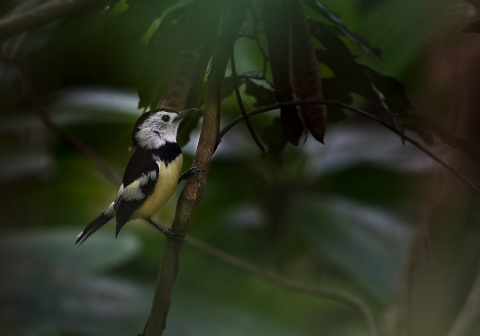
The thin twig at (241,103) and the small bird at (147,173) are 8.1 cm apart.
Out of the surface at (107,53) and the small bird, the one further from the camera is the surface at (107,53).
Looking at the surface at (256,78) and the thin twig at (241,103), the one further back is the surface at (256,78).
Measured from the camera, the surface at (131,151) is 51.9 cm away.
